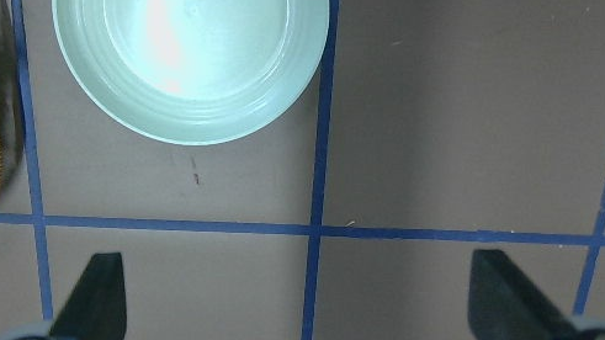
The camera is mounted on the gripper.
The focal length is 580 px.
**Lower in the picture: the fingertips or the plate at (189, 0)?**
the fingertips

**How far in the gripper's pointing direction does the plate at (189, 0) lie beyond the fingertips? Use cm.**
28.3

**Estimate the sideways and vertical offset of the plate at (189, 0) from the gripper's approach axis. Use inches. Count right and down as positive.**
[-2.6, -2.8]

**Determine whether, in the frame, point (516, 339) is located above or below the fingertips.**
below

